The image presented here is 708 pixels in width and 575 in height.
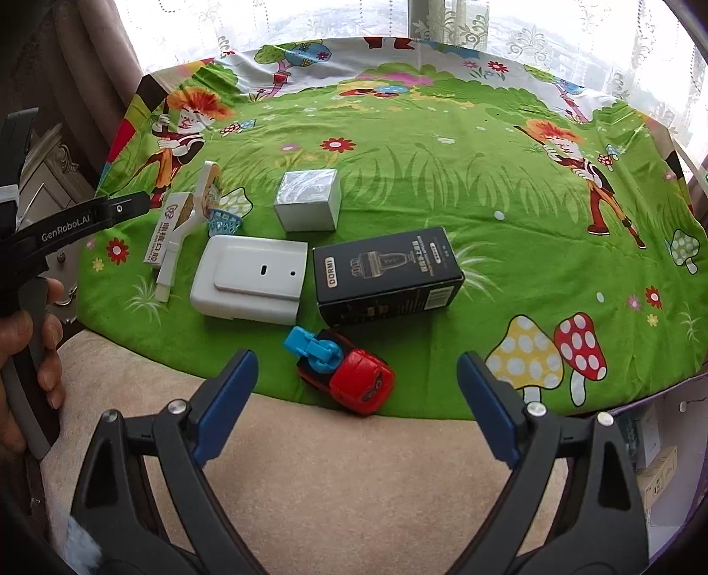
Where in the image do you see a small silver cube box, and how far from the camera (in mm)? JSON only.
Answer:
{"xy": [308, 201], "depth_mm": 190}

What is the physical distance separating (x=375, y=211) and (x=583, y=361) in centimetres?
21.1

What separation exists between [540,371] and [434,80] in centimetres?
49.8

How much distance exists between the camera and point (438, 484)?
0.087m

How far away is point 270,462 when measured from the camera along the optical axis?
0.298 ft

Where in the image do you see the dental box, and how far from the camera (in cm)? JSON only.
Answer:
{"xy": [162, 237], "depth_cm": 20.8}

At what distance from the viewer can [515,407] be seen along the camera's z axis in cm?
7.0

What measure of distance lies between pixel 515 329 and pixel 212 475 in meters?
0.197

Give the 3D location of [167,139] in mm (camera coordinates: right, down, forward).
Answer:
(-295, -210, 304)

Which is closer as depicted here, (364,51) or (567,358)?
(567,358)

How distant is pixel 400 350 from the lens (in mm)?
165

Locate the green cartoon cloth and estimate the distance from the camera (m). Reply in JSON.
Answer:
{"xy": [443, 186], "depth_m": 0.237}

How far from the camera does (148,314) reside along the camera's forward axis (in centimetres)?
18.9

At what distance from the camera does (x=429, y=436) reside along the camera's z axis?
0.116m

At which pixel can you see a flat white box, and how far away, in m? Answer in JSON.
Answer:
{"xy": [252, 279], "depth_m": 0.174}

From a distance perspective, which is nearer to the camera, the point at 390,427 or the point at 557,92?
the point at 390,427

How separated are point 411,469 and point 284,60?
2.156 ft

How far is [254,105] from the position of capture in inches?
15.34

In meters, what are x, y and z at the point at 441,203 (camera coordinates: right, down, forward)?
(0.073, -0.063, 0.226)

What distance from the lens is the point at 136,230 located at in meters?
0.235

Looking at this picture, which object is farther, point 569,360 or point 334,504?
point 569,360

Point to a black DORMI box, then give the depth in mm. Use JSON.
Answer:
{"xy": [385, 274], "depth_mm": 149}

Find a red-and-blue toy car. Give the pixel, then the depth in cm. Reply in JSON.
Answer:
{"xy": [350, 372], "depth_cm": 12.9}
